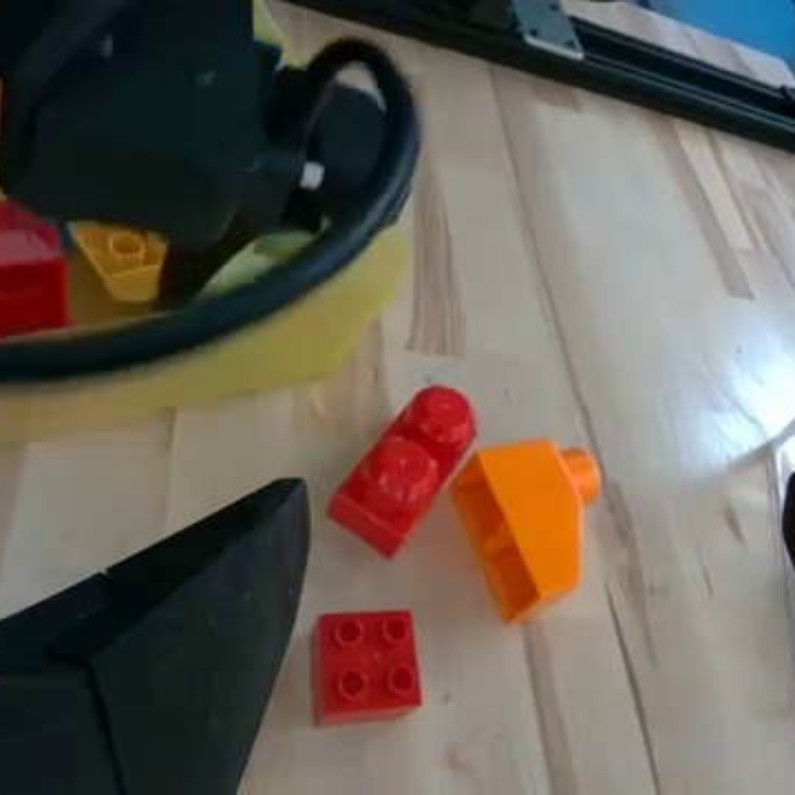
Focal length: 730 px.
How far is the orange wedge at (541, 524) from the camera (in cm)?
28.5
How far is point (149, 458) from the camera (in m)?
0.263
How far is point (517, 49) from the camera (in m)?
0.529
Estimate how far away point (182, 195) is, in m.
0.158
